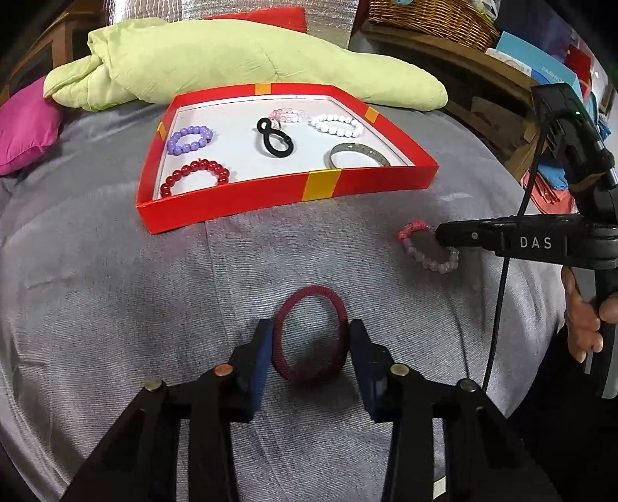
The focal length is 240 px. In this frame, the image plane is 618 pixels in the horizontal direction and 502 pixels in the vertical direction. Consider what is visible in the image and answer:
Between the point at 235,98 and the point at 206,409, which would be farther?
the point at 235,98

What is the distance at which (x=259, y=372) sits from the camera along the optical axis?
8.0 cm

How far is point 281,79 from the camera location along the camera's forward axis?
306 millimetres

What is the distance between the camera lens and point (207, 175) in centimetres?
18.4

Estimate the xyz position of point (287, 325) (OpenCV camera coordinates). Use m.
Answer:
(-0.011, 0.033, 0.127)

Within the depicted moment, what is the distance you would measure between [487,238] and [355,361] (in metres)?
0.118

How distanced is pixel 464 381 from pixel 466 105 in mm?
1036

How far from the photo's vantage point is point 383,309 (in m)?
0.139

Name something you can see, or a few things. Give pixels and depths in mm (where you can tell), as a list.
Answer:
- light green cushion (231, 58)
- red tray (231, 210): 162 mm
- dark red hair band (309, 336)
- wicker basket (432, 19)

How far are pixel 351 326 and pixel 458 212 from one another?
18.4cm

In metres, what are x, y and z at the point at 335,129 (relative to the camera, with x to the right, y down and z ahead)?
(0.031, -0.158, 0.242)

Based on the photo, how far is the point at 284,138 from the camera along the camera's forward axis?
216 millimetres

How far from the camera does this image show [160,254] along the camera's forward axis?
0.139 metres

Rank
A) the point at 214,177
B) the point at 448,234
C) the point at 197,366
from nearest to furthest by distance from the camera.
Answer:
the point at 197,366
the point at 448,234
the point at 214,177

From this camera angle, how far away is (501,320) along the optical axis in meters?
0.149

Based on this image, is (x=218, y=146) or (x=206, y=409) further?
(x=218, y=146)

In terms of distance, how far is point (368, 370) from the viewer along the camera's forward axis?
80 mm
